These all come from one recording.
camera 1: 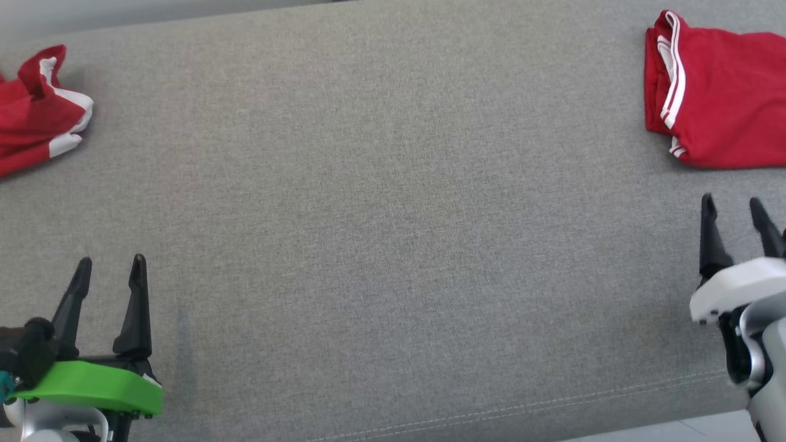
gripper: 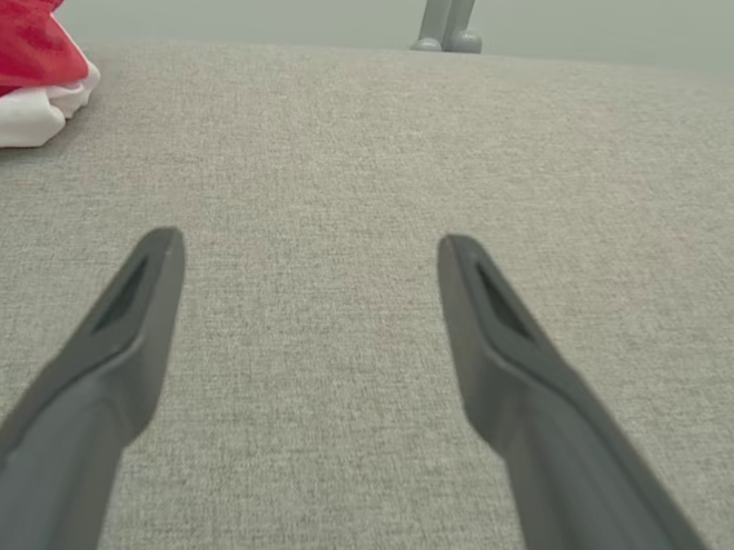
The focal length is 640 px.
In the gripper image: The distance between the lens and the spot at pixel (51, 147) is 27.1 centimeters.
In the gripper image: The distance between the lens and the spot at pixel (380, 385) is 21.7 centimeters.
